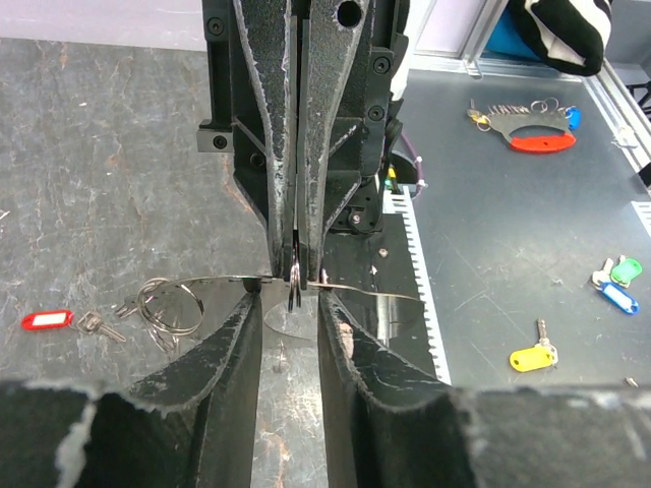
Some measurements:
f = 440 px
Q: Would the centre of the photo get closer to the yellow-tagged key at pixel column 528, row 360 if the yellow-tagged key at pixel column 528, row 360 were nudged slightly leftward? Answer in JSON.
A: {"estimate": "yes"}
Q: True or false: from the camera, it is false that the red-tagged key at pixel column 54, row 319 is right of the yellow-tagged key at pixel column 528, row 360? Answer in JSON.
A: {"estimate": "true"}
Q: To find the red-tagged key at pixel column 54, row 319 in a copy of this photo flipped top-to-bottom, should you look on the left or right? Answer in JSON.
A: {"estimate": "left"}
